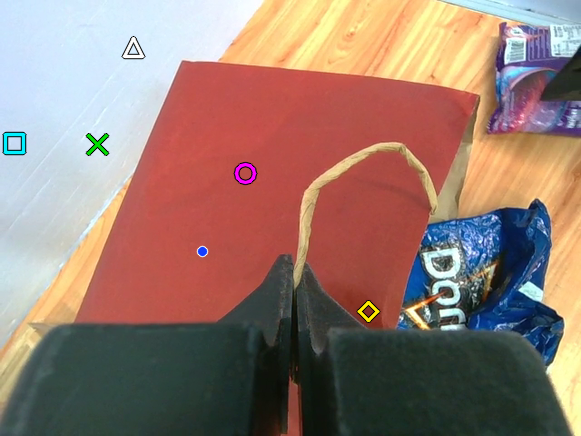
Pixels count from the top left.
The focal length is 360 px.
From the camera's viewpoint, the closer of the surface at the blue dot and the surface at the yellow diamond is the surface at the yellow diamond.
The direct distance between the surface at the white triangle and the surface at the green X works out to 0.118 meters.
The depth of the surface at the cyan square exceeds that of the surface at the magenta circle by 0.092 meters.
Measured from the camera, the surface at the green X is 0.412 meters away.
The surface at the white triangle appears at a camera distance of 0.391 meters.
